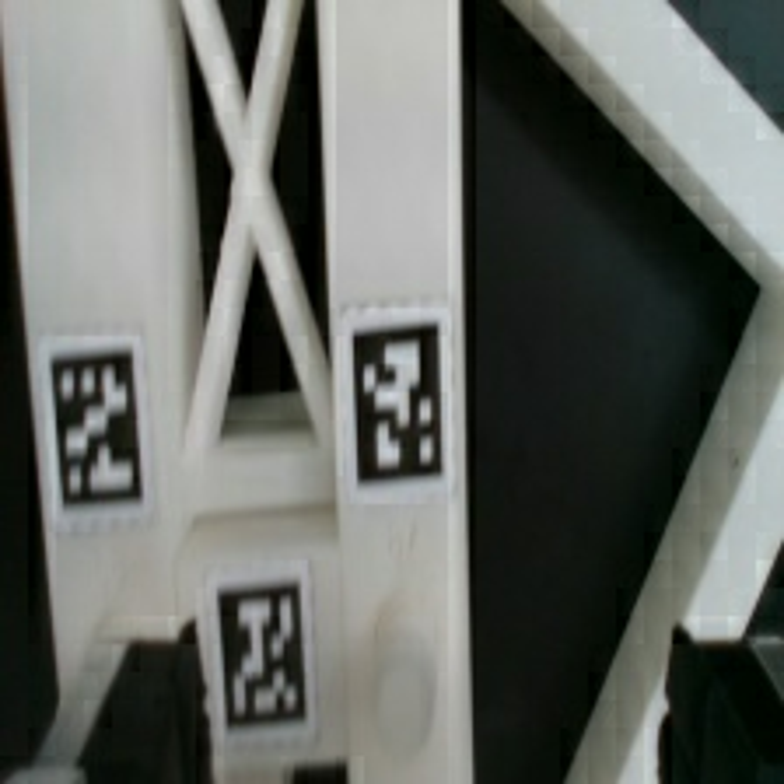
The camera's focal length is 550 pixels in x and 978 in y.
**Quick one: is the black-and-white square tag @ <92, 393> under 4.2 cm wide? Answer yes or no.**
yes

